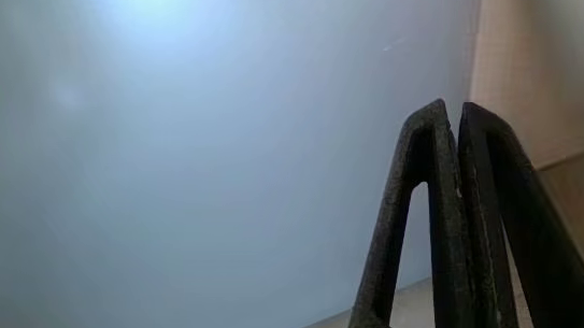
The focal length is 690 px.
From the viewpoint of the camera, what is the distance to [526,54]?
2.930ft

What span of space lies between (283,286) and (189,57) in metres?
0.40

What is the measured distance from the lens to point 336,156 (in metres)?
0.83

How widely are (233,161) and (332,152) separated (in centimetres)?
11.8

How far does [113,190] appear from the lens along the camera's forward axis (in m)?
0.75

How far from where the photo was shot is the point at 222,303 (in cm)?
94.1

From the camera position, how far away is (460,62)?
0.80 metres

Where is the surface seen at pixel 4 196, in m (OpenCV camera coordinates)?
(-0.273, 0.031, 0.716)

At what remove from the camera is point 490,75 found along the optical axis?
90.5 centimetres

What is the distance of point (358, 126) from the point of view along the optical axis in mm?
808

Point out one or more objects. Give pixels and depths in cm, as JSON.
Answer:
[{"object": "blue door panel", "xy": [136, 81], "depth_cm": 67.3}]

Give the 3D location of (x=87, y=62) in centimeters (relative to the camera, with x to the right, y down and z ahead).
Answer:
(-17.9, -9.0, 64.7)

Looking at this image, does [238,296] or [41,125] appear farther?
[238,296]

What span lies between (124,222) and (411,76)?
13.98 inches

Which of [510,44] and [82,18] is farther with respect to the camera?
[510,44]

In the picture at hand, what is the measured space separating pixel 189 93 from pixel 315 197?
0.23 meters

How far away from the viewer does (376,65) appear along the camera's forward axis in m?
0.76
